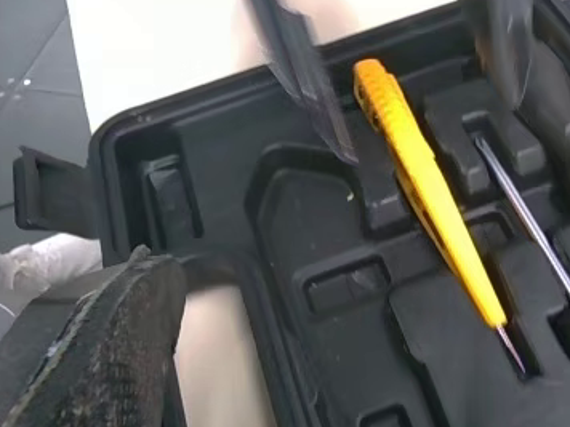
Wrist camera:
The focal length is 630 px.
pixel <412, 141> observed depth (millimetres): 213
pixel <308, 320> observed depth (millimetres): 204
pixel <327, 338> observed depth (millimetres): 197
pixel <564, 397> observed depth (millimetres): 166
pixel <505, 37> observed depth (millimetres): 185
